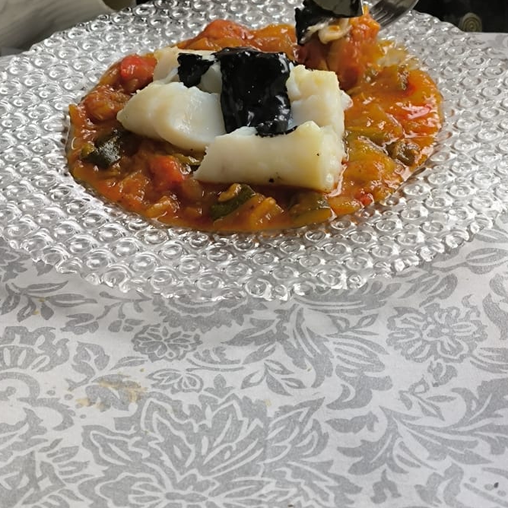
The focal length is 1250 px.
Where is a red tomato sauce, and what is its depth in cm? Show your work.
Pixel: (193, 203)
Edges: (70, 164), (440, 109)
Size in pixels = sqrt((440 - 70)**2 + (164 - 109)**2) = 374 px
Actual size ~ 19.2 cm
Distance = focal length * actual size / size in pixels = 1250 * 19.2 / 374 = 64.2 cm
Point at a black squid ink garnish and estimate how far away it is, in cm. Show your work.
Pixel: (255, 90)
Edges: (239, 48), (272, 134)
Size in pixels = sqrt((272 - 239)**2 + (134 - 48)**2) = 92 px
Actual size ~ 4.7 cm
Distance = focal length * actual size / size in pixels = 1250 * 4.7 / 92 = 63.9 cm
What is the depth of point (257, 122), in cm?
62.1
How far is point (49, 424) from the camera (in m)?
0.52
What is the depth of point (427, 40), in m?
0.73
